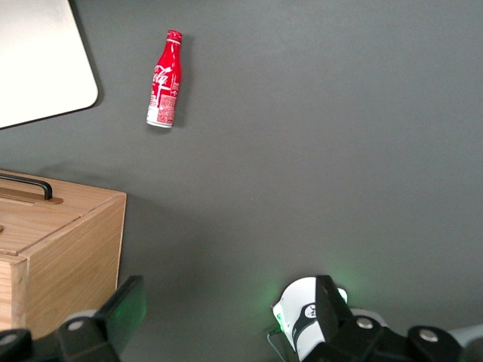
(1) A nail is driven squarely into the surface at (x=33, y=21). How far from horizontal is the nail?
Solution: 89 deg
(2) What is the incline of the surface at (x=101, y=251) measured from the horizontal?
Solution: 88 deg
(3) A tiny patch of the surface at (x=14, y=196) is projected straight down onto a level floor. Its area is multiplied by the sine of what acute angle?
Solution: 0 deg
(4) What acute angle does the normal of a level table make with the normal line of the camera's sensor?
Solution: 12 deg
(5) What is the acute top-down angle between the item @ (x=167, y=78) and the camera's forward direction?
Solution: 14 deg
